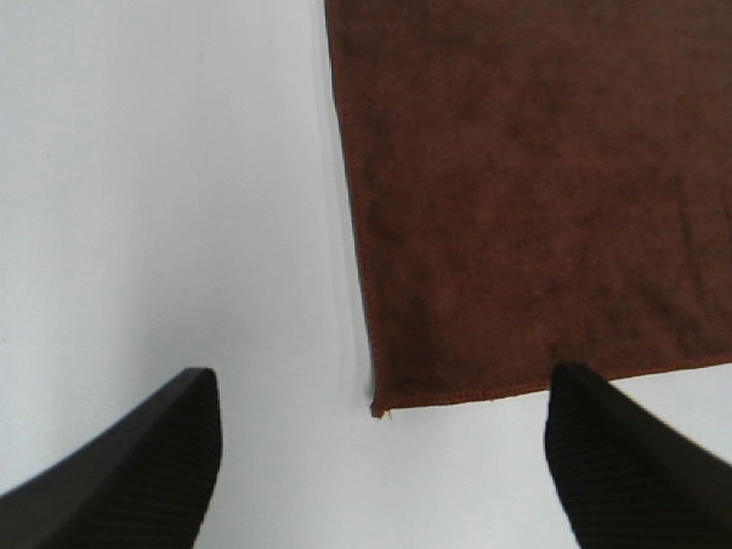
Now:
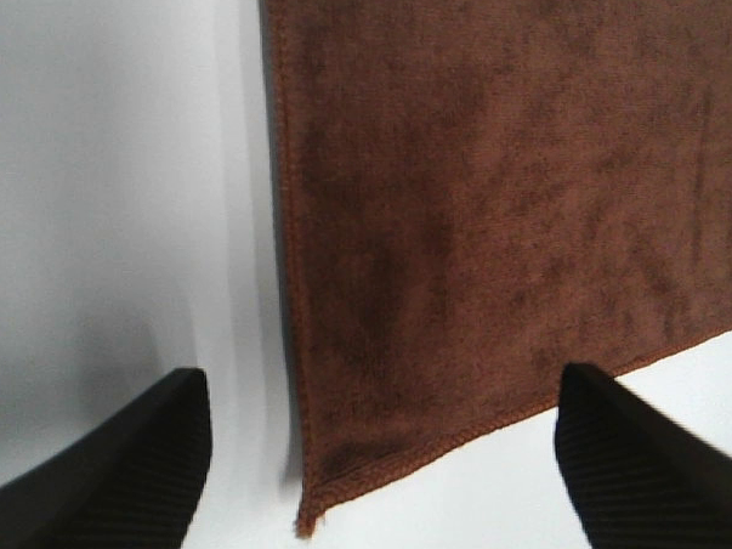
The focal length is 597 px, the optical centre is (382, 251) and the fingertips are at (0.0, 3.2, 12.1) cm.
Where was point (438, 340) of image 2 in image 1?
[464, 324]
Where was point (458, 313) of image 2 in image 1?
[477, 309]
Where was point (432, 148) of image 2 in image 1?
[446, 212]
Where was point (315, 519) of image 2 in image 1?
[383, 409]
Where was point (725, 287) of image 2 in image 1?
out of view
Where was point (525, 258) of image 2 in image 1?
[526, 278]
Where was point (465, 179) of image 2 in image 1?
[471, 228]
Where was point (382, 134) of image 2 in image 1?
[413, 205]
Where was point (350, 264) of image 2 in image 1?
[399, 272]
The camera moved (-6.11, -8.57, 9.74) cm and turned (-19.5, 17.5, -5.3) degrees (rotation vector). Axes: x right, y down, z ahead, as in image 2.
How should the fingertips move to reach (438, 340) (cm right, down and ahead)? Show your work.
In image 1: (464, 324)
Lens distortion: small
With the camera's turn undone = (464, 324) rotated by (19.5, -17.5, 5.3) degrees = (281, 116)
Parallax in y = 116 − 340 = -224 px
Pixels from centre = 116 − 251 = -135 px
Depth = (focal length × move down − pixels from centre × move ahead) / parallax = (597 × (-8.57) − (-135) × 9.74) / (-224) = (-5116.29 − (-1314.9)) / (-224) = -3801.39 / (-224) = 17.0 cm
Right of the camera = (x − centre x) × depth / focal length = (438 − 382) × 17.0 / 597 = 1.6 cm
Down from the camera = (y − centre y) × depth / focal length = (340 − 251) × 17.0 / 597 = 2.5 cm
Offset = (right, down, depth) − fingertips = (1.6, 2.5, 17.0) − (0.0, 3.2, 12.1) = (1.6, -0.7, 4.9) cm
Between the fingers? no
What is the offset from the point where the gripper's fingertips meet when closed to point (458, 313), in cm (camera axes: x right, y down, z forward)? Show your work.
In image 1: (477, 309)
Lens distortion: small
With the camera's turn undone = (477, 309) rotated by (19.5, -17.5, 5.3) degrees = (296, 101)
Parallax in y = 101 − 313 = -212 px
Pixels from centre = 101 − 251 = -150 px
Depth = (focal length × move down − pixels from centre × move ahead) / parallax = (597 × (-8.57) − (-150) × 9.74) / (-212) = (-5116.29 − (-1461)) / (-212) = -3655.29 / (-212) = 17.2 cm
Right of the camera = (x − centre x) × depth / focal length = (458 − 382) × 17.2 / 597 = 2.2 cm
Down from the camera = (y − centre y) × depth / focal length = (313 − 251) × 17.2 / 597 = 1.8 cm
Offset = (right, down, depth) − fingertips = (2.2, 1.8, 17.2) − (0.0, 3.2, 12.1) = (2.2, -1.4, 5.1) cm
Between the fingers? no
